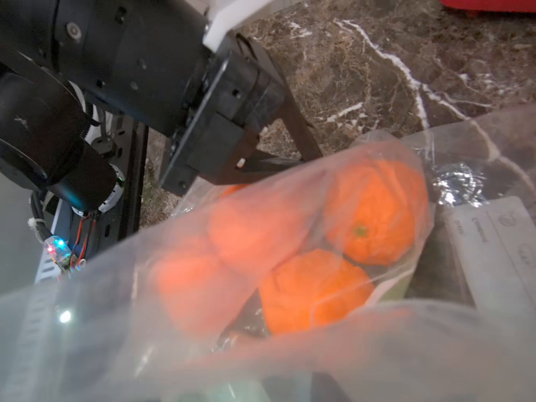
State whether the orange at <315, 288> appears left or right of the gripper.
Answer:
right
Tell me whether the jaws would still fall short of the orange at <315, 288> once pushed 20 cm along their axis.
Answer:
no
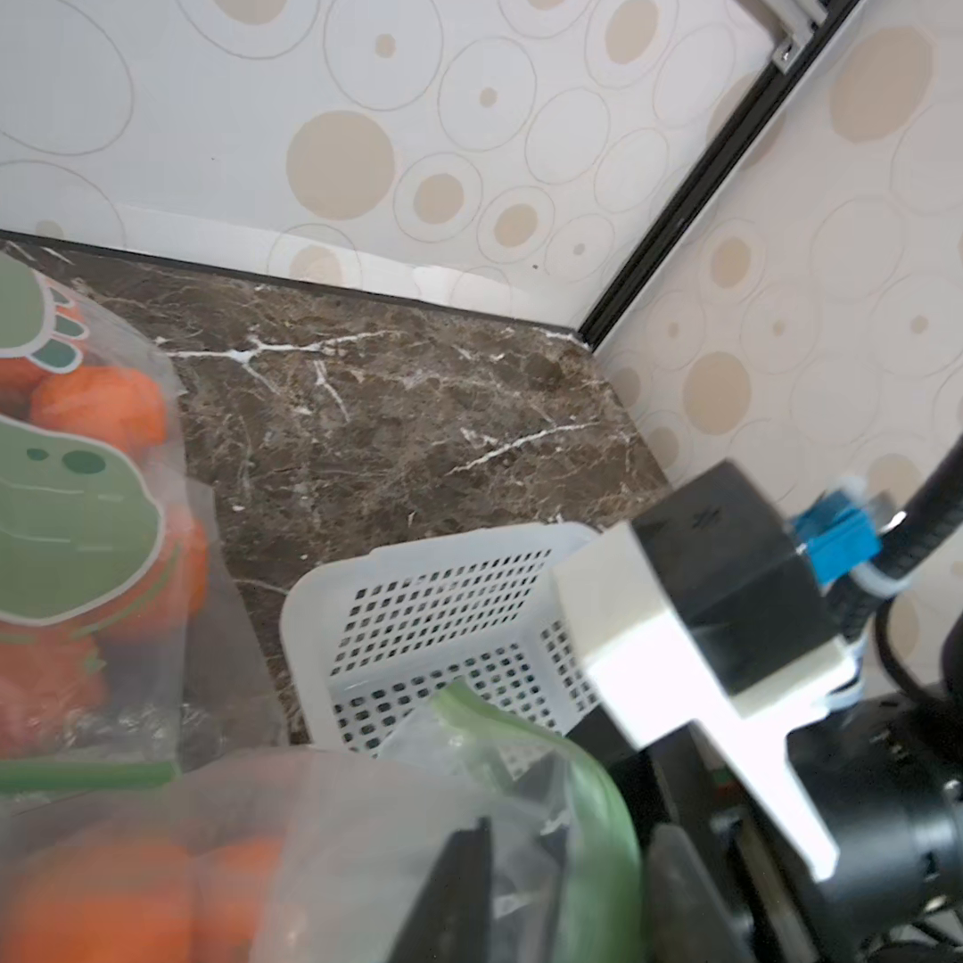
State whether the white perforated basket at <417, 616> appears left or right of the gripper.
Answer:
left
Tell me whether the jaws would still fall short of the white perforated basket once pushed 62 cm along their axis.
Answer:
no
